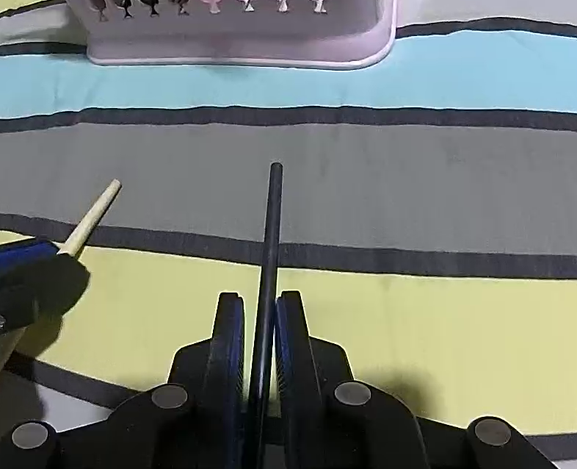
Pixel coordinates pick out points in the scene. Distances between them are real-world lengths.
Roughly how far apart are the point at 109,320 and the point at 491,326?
11.3 cm

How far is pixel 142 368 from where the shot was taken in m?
0.125

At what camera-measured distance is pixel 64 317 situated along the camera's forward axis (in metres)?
0.135

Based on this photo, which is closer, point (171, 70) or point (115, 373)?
point (115, 373)

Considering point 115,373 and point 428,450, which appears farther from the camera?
point 115,373

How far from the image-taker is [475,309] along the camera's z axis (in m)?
0.118

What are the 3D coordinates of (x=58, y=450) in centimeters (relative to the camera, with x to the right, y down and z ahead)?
(-3.9, 3.9, 6.6)

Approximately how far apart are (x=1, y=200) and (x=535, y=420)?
206 mm

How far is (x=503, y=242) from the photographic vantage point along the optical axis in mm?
124

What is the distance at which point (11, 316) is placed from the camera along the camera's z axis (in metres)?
0.109

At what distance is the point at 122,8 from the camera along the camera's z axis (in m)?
0.164

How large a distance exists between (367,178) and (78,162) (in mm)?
110

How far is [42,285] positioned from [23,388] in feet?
0.125

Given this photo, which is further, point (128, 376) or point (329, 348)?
point (128, 376)

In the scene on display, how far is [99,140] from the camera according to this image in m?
0.166

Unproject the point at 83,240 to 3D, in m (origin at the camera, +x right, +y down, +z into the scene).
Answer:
(-0.071, 0.003, 0.145)

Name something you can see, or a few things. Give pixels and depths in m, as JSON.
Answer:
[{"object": "striped cloth", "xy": [514, 311], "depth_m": 0.115}, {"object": "black chopstick", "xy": [270, 231], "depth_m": 0.137}]

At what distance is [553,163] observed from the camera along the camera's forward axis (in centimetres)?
13.0
